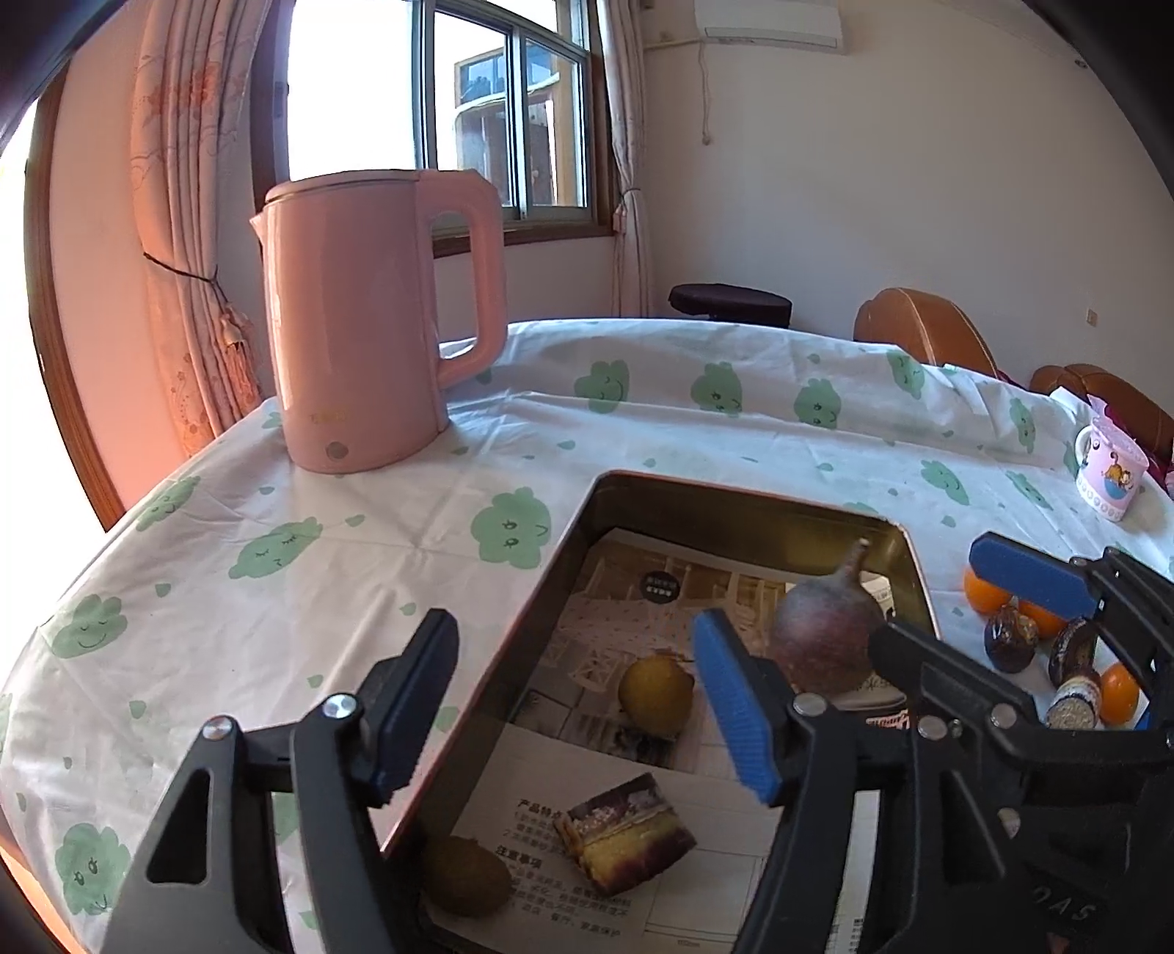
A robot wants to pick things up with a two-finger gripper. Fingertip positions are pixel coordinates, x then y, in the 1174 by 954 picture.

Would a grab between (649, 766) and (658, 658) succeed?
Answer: Yes

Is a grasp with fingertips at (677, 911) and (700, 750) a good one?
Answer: No

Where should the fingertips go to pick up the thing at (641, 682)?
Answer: [[589, 695], [716, 721]]

